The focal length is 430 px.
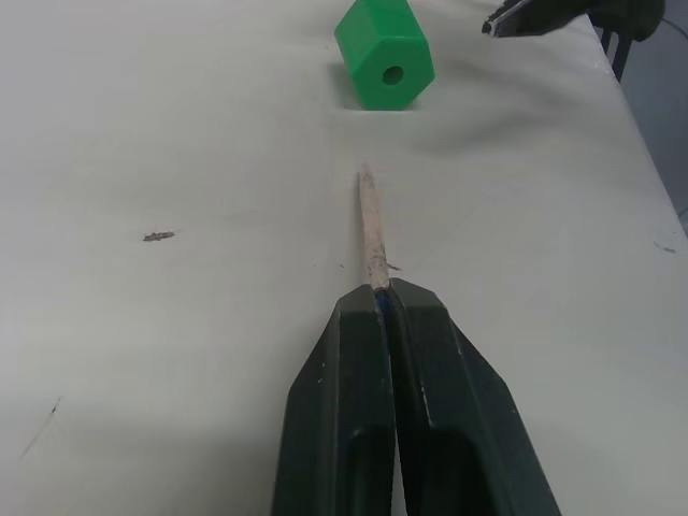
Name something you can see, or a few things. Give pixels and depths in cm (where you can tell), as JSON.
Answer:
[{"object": "block", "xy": [384, 55], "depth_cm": 13.7}, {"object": "lace", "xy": [372, 237]}]

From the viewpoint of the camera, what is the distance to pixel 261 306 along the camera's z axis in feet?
0.331

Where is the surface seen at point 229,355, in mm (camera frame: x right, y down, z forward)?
(-25, 22, 93)

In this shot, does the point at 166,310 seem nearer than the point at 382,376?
No

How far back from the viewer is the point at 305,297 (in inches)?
4.09

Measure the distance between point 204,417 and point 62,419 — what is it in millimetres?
28

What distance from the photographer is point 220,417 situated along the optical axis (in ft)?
0.277

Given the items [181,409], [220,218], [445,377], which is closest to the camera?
[445,377]

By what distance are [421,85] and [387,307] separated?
0.320ft

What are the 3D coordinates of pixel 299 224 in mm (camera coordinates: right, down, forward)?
(-12, -9, 116)

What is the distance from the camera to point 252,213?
0.380 ft

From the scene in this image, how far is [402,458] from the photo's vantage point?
64mm

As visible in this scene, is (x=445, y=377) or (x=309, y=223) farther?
(x=309, y=223)

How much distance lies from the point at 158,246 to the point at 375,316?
63 mm

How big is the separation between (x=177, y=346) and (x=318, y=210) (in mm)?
52

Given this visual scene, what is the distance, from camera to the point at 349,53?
14.5 cm

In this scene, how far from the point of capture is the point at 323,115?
0.147 m

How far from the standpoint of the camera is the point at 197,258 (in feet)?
0.346
